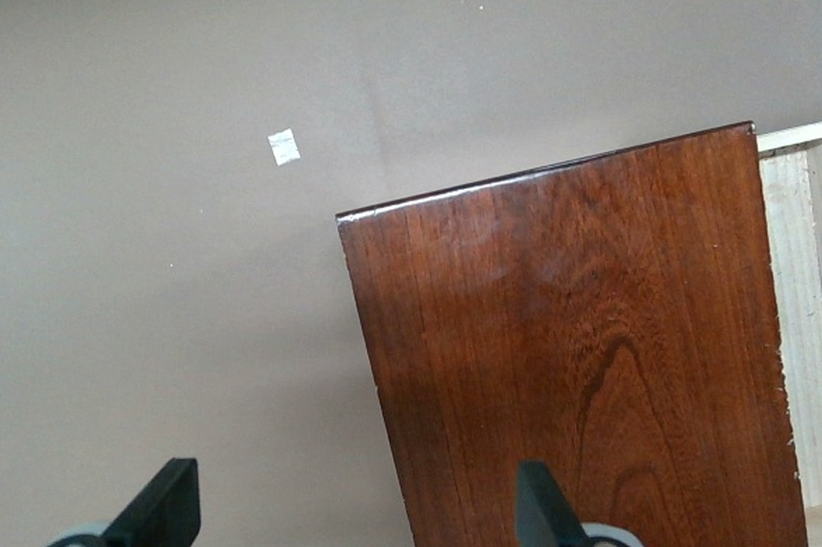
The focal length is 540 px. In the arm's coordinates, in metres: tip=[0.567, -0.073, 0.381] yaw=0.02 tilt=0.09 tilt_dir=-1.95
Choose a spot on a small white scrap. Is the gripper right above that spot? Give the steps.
Small white scrap: at (285, 147)
Where the gripper would land: (380, 329)
Offset right in the picture ~ -0.100 m
Offset up in the picture ~ 0.128 m
Picture right, in the arm's axes = (cos(yaw), sin(yaw)) = (cos(0.02), sin(0.02)) = (1.000, 0.020)
Picture up, in the arm's axes = (-sin(yaw), cos(yaw)) = (-0.020, 1.000)
Move = offset right * picture right + offset up * picture up = -0.100 * (1.000, 0.020) + 0.128 * (-0.020, 1.000) = (-0.103, 0.126) m
Goal = tip + move = (0.567, -0.073) + (-0.103, 0.126) = (0.464, 0.053) m
Length of the move = sqrt((-0.103)**2 + 0.126**2) = 0.163 m
Lined up (within 0.02 m)? 0.163 >= 0.02, so no
